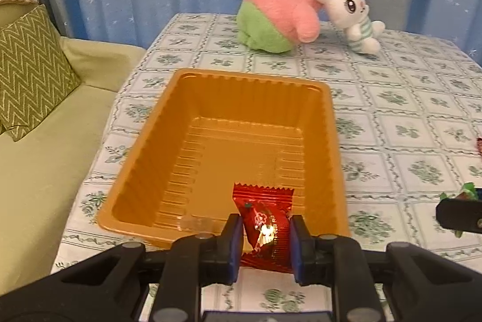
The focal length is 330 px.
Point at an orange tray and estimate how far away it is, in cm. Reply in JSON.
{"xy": [216, 130], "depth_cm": 45.6}
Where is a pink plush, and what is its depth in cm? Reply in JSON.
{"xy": [288, 1], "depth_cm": 58.2}
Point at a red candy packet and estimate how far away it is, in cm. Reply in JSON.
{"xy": [265, 208], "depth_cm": 15.5}
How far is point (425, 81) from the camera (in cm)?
61.5
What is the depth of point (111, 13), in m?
1.134
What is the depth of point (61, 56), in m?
1.037
